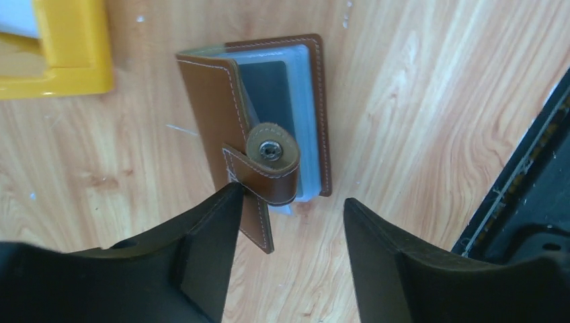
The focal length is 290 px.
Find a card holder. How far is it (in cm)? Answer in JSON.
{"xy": [254, 81], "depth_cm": 15.5}
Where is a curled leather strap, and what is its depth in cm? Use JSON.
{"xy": [267, 176], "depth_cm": 12.2}
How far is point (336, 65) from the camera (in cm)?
16.5
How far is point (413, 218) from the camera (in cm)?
20.7
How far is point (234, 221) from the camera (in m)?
0.149
